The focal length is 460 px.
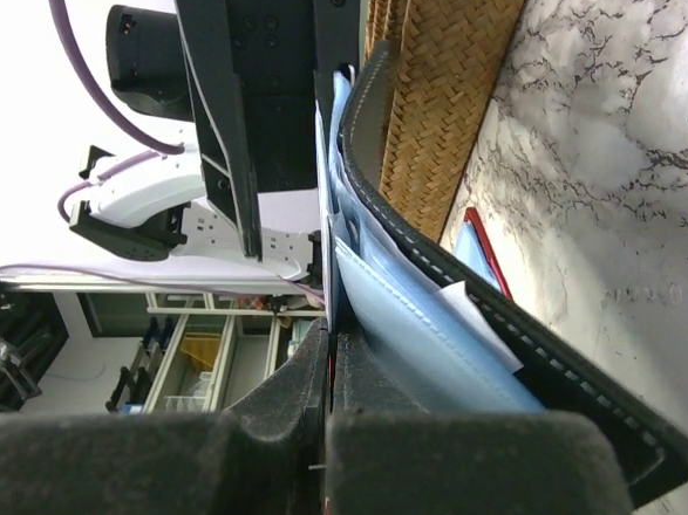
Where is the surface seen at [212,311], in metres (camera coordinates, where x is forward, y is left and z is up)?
(3.062, 0.867, -0.362)

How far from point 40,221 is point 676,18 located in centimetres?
111.7

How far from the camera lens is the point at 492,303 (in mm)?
83

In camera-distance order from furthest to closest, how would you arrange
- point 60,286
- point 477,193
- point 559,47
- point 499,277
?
1. point 60,286
2. point 477,193
3. point 499,277
4. point 559,47

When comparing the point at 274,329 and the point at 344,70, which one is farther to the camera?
the point at 274,329

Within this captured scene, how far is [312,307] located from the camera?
3074mm

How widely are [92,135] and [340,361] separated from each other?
3.025 ft

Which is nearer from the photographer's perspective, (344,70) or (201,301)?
(344,70)

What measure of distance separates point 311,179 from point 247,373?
9.528 feet

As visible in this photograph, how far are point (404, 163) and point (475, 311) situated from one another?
0.856 ft

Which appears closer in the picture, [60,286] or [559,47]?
[559,47]

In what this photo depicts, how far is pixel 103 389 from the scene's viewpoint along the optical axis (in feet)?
10.27

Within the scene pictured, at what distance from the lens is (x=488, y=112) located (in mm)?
298

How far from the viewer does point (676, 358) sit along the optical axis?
5.18 inches

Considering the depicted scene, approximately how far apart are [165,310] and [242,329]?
20.60 inches

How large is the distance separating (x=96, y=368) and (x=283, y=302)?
1471 millimetres

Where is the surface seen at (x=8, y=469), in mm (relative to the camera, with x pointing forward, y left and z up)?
(32, 23, -15)

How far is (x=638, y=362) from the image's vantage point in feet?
0.49

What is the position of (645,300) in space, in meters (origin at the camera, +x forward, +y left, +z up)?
(0.146, -0.099, -0.014)

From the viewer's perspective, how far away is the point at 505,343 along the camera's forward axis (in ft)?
0.27

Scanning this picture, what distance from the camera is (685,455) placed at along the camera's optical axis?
2.44 inches

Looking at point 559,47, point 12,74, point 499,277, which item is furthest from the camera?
point 12,74

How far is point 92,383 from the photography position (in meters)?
3.18
